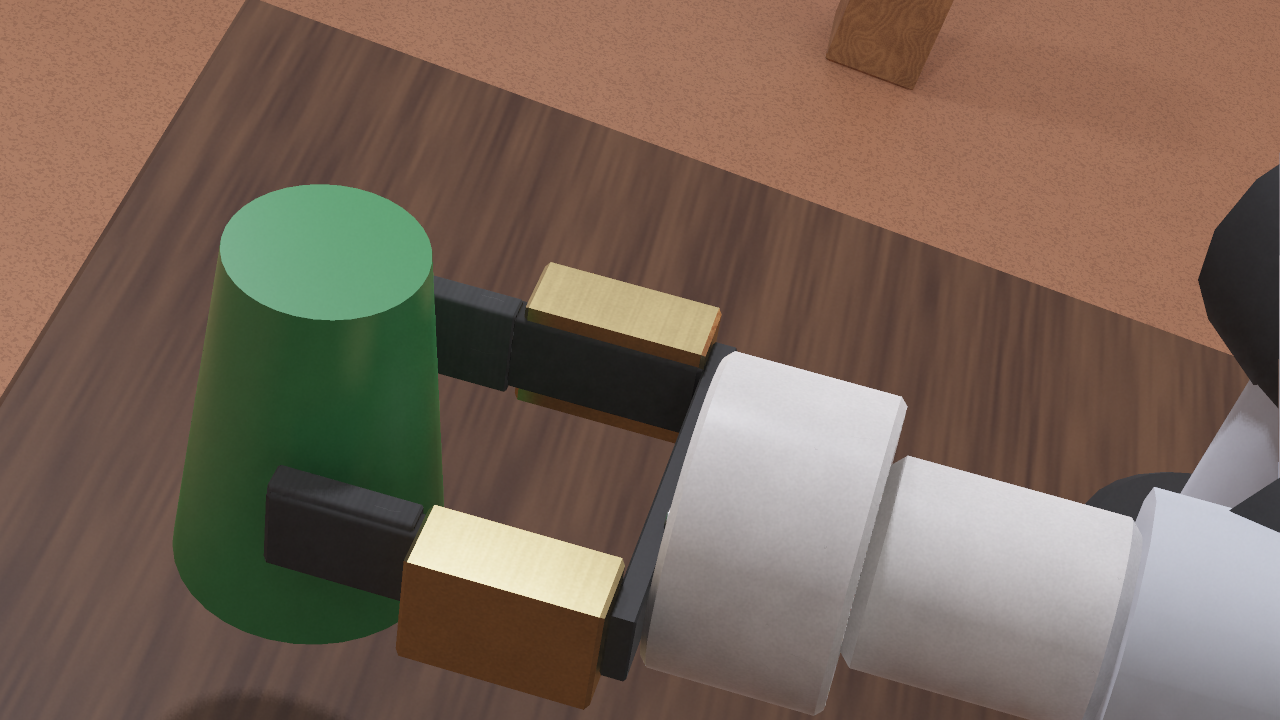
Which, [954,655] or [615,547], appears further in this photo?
[615,547]

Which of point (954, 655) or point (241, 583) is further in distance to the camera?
point (241, 583)

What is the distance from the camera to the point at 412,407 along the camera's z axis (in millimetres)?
561

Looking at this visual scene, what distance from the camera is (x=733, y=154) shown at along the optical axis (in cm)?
205.4

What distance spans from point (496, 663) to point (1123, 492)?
11.73 inches

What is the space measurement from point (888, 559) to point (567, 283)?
0.111 m

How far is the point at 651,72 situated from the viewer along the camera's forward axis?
2110 mm

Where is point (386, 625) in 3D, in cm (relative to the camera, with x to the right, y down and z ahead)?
(-6.0, 6.2, 59.3)

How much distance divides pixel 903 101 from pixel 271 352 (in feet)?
5.587

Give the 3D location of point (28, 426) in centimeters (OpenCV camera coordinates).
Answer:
(-17.1, 1.9, 70.4)

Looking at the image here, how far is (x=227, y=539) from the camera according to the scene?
57.5 centimetres

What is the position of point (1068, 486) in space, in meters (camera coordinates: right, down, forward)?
(0.141, 0.042, 0.829)

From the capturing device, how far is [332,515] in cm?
54.1

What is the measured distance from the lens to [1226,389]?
90.0 cm

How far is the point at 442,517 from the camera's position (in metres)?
0.538

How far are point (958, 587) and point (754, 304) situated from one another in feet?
1.054

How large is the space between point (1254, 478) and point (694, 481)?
0.237 meters

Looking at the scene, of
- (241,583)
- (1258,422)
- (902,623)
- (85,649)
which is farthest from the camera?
(1258,422)

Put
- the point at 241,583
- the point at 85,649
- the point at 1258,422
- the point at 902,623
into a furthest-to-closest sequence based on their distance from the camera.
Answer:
the point at 1258,422
the point at 85,649
the point at 241,583
the point at 902,623

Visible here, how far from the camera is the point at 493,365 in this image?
1.981 feet

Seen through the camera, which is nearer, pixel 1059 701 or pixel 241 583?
pixel 1059 701

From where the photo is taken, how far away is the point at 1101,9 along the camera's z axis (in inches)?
96.23

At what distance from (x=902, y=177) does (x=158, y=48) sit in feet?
2.036
